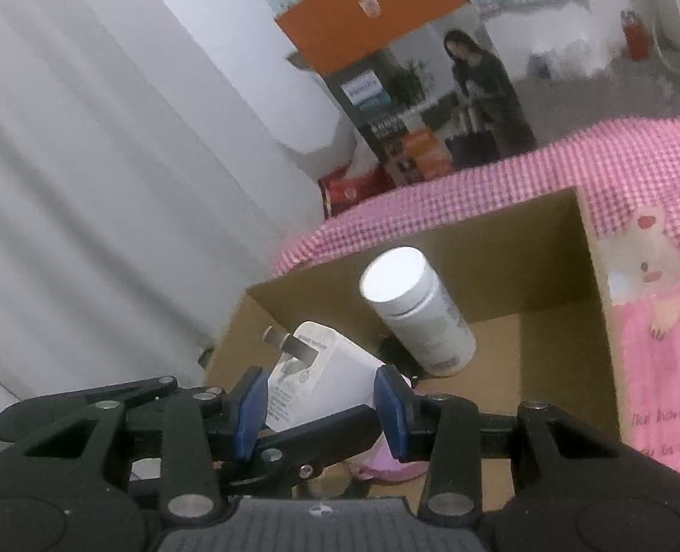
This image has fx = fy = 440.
Work out whether the white curtain at pixel (27,133) or the adapter at pixel (319,377) is the more distant one.

The white curtain.

Work out whether pixel (588,321) or pixel (655,393) is the more distant one.

Pixel (588,321).

Work out whether pixel (235,363) or pixel (404,106) is the more distant one.

Pixel (404,106).

